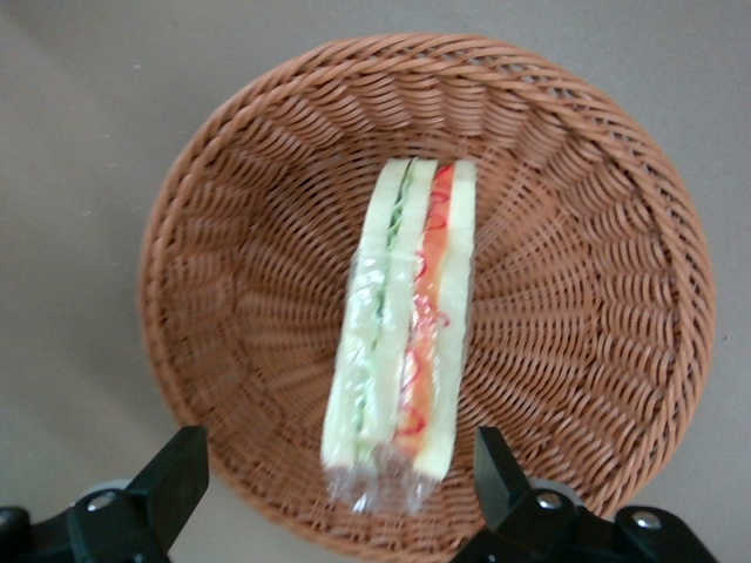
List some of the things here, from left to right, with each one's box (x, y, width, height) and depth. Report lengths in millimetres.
brown wicker basket: [141, 34, 574, 528], 260 mm
wrapped sandwich: [322, 158, 154, 353], 168 mm

